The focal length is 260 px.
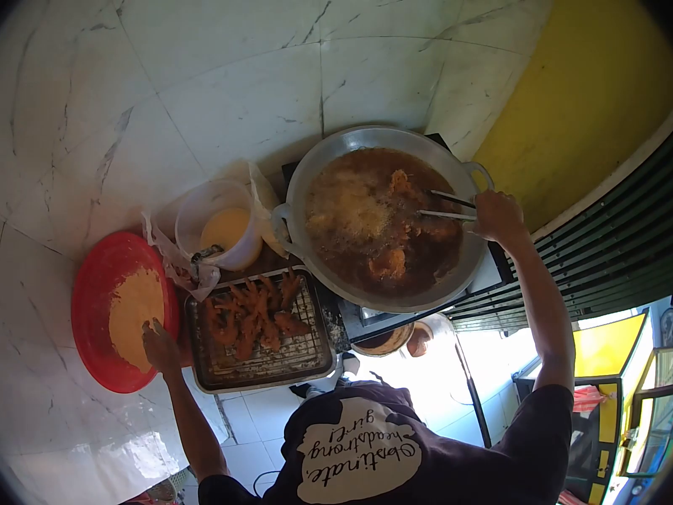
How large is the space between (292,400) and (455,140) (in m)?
1.37

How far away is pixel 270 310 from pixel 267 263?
0.465 ft

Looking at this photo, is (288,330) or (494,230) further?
(288,330)

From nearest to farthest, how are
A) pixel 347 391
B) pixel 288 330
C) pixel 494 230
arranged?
pixel 494 230 → pixel 347 391 → pixel 288 330

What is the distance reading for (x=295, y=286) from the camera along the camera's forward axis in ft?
2.12

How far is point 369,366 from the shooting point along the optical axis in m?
1.24

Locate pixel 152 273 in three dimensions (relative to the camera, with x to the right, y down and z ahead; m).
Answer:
(-0.564, 0.068, 0.650)

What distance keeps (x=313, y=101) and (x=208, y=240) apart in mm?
459

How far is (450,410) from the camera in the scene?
1.14 m

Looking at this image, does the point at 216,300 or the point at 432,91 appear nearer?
the point at 432,91

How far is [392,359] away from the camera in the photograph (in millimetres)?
1247

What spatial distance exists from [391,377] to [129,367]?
3.939 feet

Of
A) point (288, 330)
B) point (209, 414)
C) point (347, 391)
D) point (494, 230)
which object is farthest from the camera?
point (209, 414)

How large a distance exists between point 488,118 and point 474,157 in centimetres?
19.2

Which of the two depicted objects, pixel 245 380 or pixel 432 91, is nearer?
pixel 432 91

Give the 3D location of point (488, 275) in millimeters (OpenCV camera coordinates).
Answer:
(381, 58, 567)

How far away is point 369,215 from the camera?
1.734 ft

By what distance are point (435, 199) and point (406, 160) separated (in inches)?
4.75

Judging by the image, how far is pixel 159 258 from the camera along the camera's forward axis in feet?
1.65

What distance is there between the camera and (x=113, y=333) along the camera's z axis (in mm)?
564

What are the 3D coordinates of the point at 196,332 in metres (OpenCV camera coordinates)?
(-0.381, 0.222, 0.611)

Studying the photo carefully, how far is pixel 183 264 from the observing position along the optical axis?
0.56 m

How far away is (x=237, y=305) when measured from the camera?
0.61 m
